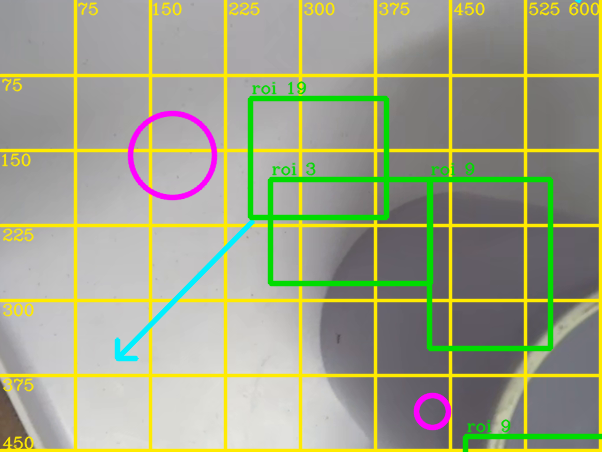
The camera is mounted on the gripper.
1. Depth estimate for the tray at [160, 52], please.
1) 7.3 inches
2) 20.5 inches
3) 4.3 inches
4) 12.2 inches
1
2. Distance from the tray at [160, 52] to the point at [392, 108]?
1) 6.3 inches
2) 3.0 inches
2
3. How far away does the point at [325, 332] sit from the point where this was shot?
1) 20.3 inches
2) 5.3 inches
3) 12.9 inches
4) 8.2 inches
4
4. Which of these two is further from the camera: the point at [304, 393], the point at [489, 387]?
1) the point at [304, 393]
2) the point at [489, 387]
1
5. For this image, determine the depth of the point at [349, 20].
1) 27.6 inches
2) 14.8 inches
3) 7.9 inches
3
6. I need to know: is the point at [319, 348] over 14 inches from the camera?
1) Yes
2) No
2
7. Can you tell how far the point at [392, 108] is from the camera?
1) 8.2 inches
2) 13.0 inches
1
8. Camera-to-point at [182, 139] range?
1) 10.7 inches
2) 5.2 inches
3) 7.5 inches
3
